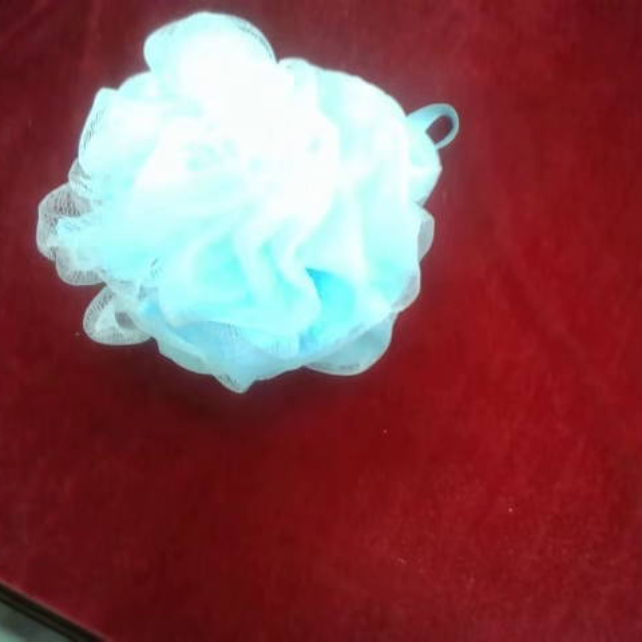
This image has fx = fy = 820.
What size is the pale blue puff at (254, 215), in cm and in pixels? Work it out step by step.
True span ≈ 13.4 cm
Opposite edges: (80, 142), (419, 285)
Span in the image = √((419 − 80)² + (285 − 142)²) = 368 px
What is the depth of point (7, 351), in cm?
37.0
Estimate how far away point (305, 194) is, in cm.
27.2
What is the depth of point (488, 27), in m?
0.41
